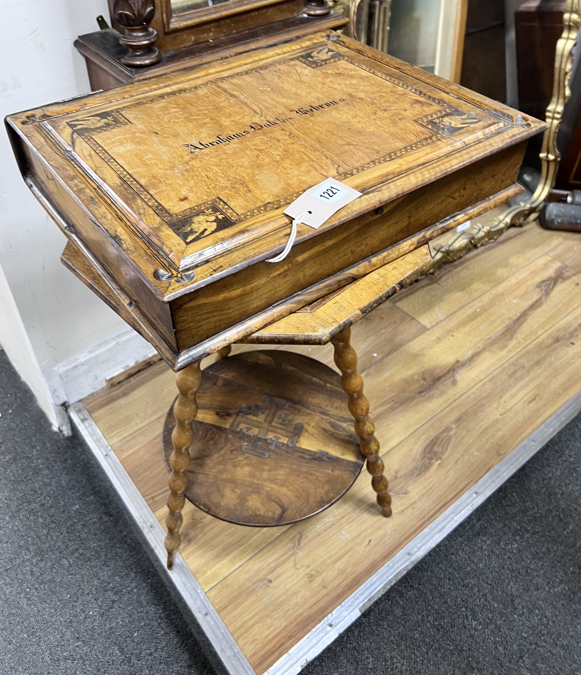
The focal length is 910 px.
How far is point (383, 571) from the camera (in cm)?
126.9
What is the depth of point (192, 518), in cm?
133.1
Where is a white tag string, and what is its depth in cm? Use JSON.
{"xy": [290, 239], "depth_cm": 88.6}
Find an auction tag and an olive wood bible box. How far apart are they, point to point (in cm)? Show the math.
Auction tag: at (321, 202), depth ~ 91.6 cm
Olive wood bible box: at (245, 166), depth ~ 95.7 cm
Offset across the image ~ 9.0 cm
Depth offset = 95.7 - 91.6 = 4.1 cm
Distance = sqrt(offset across the image**2 + depth offset**2) = sqrt(9.0**2 + 4.1**2) = 9.9 cm
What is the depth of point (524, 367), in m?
1.561
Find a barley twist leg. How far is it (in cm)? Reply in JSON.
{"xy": [179, 454], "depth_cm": 109.2}
